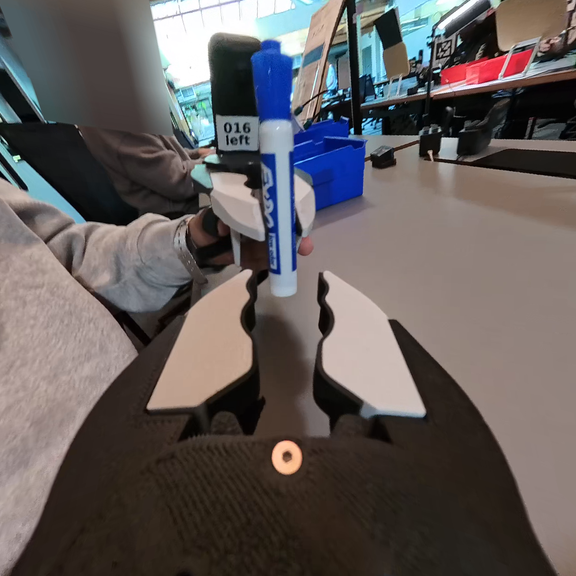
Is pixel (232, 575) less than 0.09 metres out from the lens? yes
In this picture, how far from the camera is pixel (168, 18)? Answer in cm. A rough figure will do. I'd estimate 461 centimetres.
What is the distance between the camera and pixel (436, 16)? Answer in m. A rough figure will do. The camera is 4.65 metres from pixel (436, 16).
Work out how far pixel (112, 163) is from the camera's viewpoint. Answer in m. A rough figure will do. 0.84 metres.
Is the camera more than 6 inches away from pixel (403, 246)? yes
